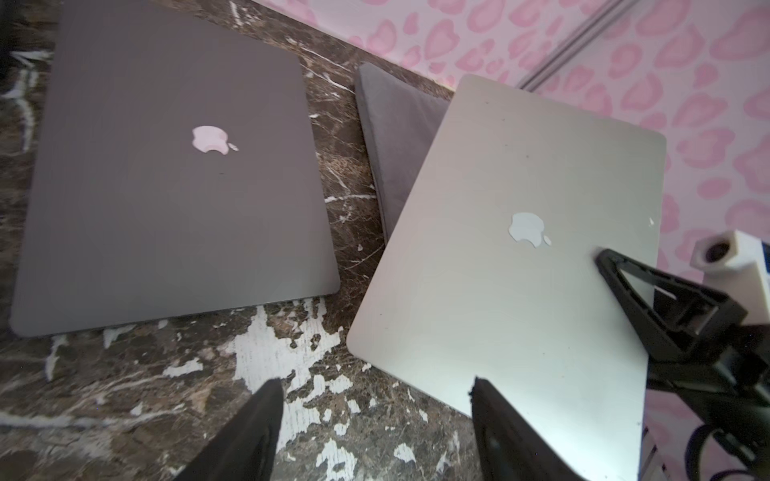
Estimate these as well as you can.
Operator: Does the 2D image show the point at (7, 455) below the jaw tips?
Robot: yes
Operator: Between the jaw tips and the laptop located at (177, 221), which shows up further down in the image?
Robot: the jaw tips
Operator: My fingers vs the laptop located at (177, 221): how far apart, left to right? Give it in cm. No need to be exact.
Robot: 16 cm left
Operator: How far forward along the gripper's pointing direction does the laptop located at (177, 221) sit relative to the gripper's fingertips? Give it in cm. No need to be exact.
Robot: 14 cm
